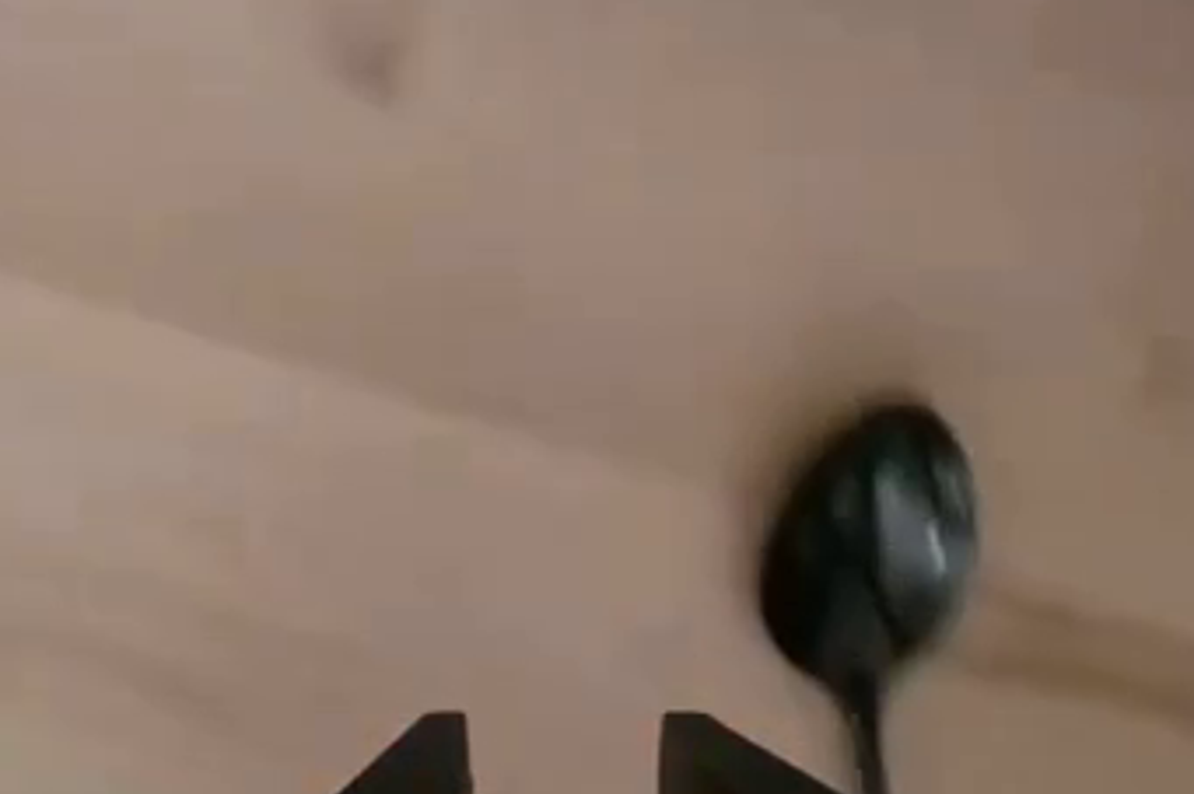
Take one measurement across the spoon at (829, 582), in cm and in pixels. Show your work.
Real size ≈ 3.3 cm
Edge pixels: (760, 557), (947, 626)
Size in the image = √((947 - 760)² + (626 - 557)²) = 199 px
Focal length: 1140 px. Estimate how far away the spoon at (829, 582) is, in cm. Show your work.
Distance = focal length × real size / size in the image = 1140 × 3.3 / 199 = 18.9 cm
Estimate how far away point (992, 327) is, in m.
0.198
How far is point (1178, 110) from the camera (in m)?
0.193
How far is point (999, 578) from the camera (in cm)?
20.4
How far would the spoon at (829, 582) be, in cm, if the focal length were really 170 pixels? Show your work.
Distance = focal length × real size / size in the image = 170 × 3.3 / 199 = 2.8 cm
